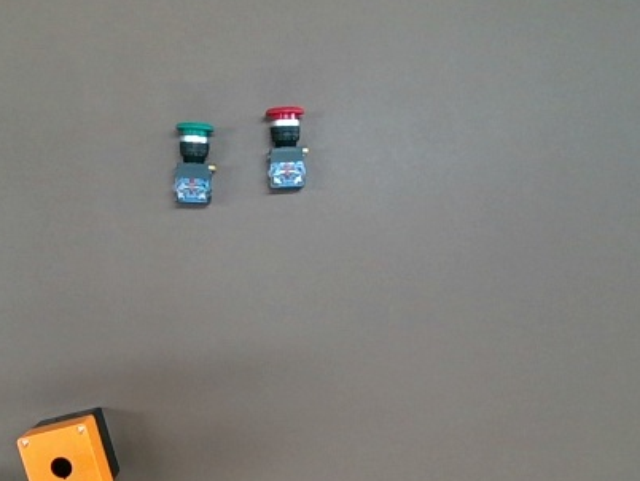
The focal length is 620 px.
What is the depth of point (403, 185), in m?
0.636
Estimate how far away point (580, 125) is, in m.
0.626
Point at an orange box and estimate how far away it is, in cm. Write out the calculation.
Location: (67, 454)
Edges: (25, 470), (112, 449)
Apparent size = sqrt((112 - 25)**2 + (470 - 449)**2) = 89 px
Actual size ~ 8.7 cm
Distance from the camera = focal length * actual size / apparent size = 620 * 8.7 / 89 = 60.6 cm
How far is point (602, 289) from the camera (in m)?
0.651
